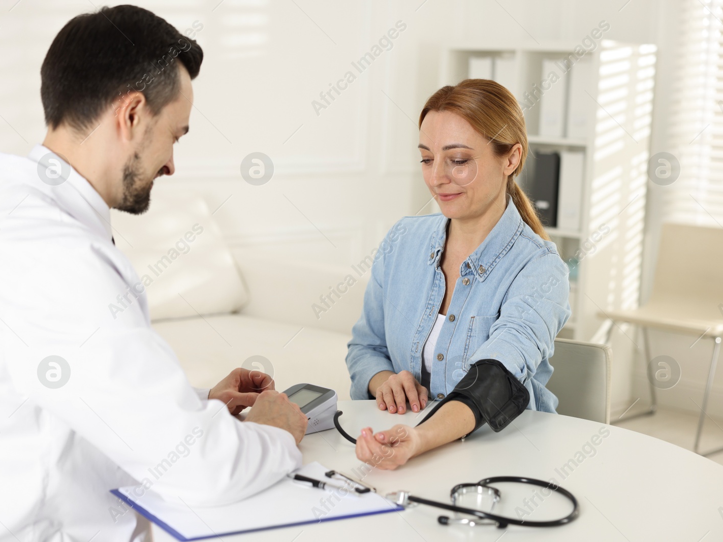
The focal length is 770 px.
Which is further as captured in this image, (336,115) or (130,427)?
(336,115)

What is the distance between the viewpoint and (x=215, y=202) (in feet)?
11.7

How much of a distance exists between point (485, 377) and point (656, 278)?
2726mm

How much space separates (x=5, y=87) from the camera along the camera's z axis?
9.71 ft

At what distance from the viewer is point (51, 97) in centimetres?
112

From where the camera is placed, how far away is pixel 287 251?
3.92m

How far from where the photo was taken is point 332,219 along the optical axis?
13.5 feet

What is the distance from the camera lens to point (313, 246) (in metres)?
4.05

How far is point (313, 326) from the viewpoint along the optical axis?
3.15m

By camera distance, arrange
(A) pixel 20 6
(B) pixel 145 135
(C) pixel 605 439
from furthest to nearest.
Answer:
(A) pixel 20 6 → (C) pixel 605 439 → (B) pixel 145 135

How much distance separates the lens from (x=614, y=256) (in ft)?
12.7

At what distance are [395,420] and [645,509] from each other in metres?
0.49

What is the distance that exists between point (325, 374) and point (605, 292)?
1.78m

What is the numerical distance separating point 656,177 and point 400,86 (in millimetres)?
1461

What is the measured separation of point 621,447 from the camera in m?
1.33

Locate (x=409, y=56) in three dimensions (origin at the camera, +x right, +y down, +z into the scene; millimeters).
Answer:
(269, -1207, 4337)

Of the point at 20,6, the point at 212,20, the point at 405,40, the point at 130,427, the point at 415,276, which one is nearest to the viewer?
the point at 130,427

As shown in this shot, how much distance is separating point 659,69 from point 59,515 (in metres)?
3.70

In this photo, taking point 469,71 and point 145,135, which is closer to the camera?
point 145,135

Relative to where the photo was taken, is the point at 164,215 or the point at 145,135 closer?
the point at 145,135

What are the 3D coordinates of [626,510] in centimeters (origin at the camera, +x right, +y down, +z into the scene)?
(38, 34, 110)

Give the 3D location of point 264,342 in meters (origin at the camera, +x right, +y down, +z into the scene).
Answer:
(-0.35, 0.26, 2.79)

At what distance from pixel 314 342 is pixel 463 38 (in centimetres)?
247
